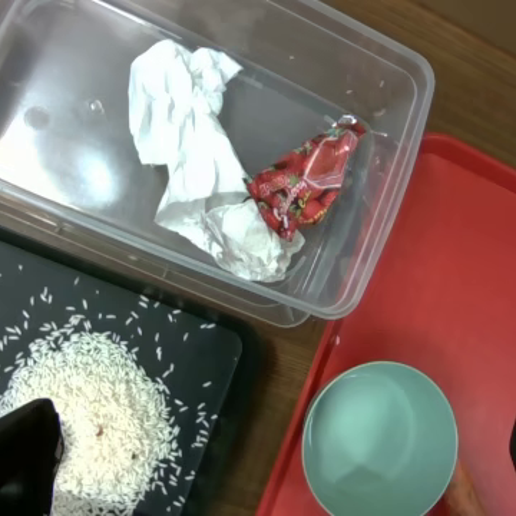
- To aim at the white tissue at pixel (179,79), where should the TCP go, across and up or down? A rough figure will do. Reply in plain English.
- Translate 3 inches left and 2 inches up.
- Gripper pointing at the red wrapper with under 0.77 inches of offset from its axis?
- No
- how far sideways is the red tray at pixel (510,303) from the tool tip
A rough figure will do. Reply in plain English.
- That's 8 inches right.
- How far is it, along the gripper's heading, from the fingertips to the white tissue at pixel (179,79)? A rough figure will do. Reply in plain English.
- 11 inches from the fingertips.
